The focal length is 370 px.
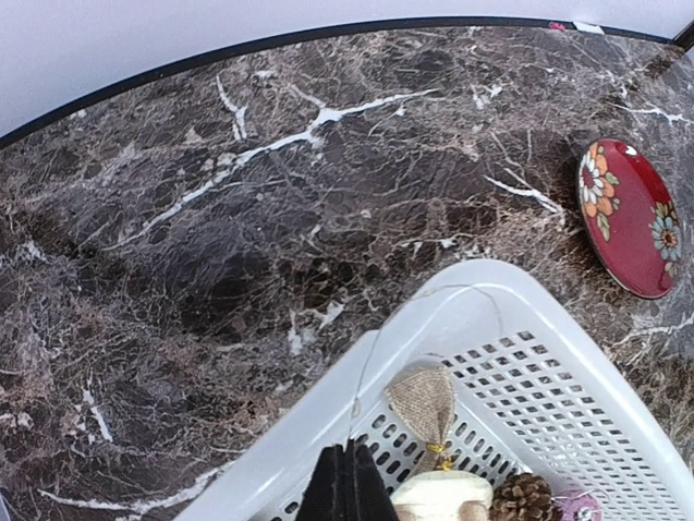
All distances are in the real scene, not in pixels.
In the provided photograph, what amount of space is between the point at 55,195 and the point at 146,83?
121 mm

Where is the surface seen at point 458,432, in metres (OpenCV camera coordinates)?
(0.075, 0.115, 0.226)

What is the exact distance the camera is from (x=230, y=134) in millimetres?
258

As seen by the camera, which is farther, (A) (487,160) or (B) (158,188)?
(A) (487,160)

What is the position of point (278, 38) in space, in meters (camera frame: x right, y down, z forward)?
(-0.061, -0.202, 0.295)

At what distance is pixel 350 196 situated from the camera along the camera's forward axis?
0.845 ft

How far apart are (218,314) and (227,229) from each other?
0.186ft

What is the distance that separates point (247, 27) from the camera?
285mm

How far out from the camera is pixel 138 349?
214mm

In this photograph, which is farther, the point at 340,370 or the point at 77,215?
the point at 77,215

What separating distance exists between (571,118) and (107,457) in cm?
49.0

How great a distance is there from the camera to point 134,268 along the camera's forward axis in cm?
22.6

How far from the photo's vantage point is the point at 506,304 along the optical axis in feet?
0.491

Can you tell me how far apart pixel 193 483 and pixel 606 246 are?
0.364 metres

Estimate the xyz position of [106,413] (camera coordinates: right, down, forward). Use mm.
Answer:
(-160, 102, 199)

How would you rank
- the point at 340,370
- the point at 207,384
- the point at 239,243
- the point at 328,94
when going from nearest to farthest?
the point at 340,370, the point at 207,384, the point at 239,243, the point at 328,94

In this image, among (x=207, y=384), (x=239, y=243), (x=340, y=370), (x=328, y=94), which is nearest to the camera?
(x=340, y=370)

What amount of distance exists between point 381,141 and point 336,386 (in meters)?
0.200

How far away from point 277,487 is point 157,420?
0.131 m

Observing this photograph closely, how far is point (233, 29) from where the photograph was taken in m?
0.282

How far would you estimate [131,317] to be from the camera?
218 millimetres

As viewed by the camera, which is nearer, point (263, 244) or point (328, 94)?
point (263, 244)

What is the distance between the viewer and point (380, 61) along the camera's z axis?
0.961ft
